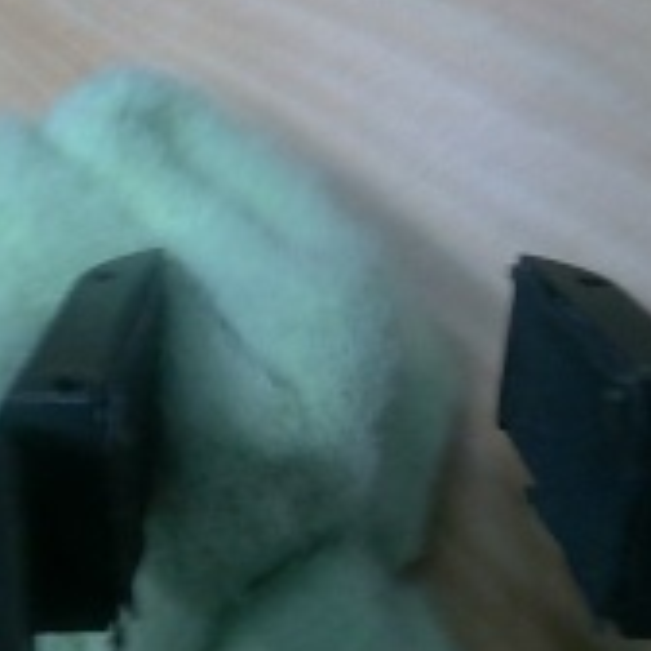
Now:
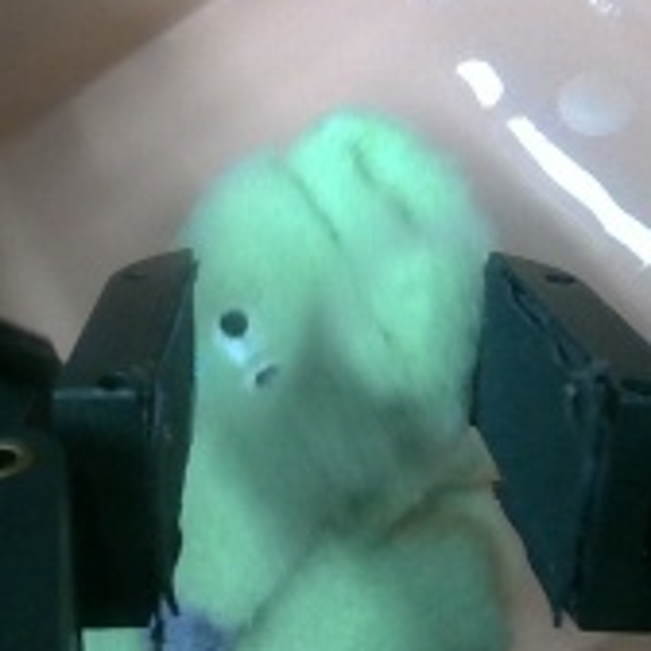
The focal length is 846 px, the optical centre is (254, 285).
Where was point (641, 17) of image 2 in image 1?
out of view
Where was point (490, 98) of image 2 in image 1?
out of view
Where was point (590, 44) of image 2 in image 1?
out of view
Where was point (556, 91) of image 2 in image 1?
out of view
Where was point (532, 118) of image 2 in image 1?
out of view
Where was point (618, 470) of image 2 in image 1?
on the gripper
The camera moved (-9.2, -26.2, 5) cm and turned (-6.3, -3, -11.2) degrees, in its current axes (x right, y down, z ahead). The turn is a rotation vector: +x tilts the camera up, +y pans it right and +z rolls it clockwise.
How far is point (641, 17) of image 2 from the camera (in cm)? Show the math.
Same point in image 1: out of view, so can't triangulate
Estimated depth ≈ 18.9 cm
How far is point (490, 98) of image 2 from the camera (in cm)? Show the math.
Same point in image 1: out of view, so can't triangulate
Estimated depth ≈ 19.3 cm
